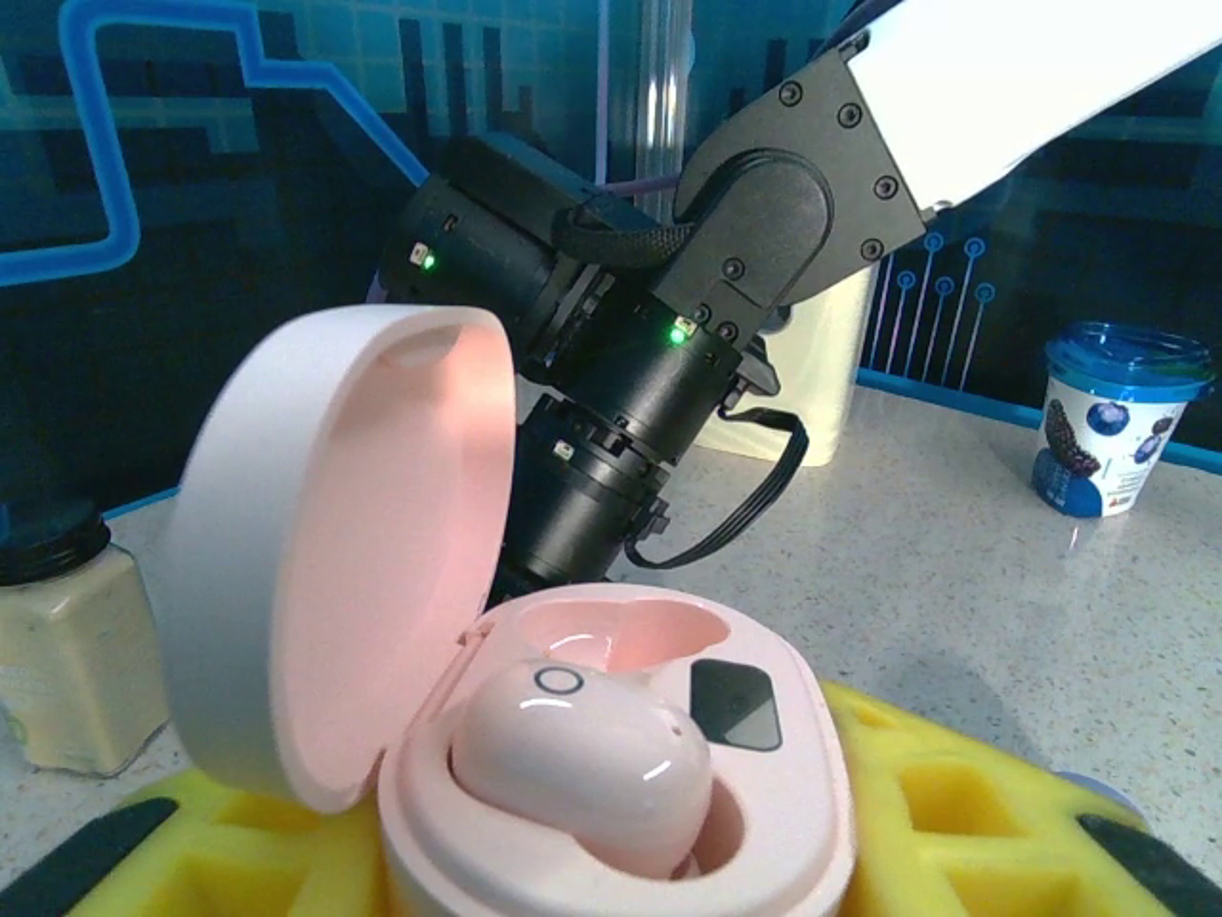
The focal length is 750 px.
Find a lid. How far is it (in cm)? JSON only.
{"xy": [337, 526], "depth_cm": 6.8}
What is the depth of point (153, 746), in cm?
30.4
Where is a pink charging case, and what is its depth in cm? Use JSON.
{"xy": [329, 640], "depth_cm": 6.5}
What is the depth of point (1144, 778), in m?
0.300
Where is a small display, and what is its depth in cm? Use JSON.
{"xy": [732, 707], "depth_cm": 7.3}
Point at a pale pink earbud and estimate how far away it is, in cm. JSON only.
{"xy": [566, 746], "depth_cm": 5.9}
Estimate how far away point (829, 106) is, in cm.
20.2
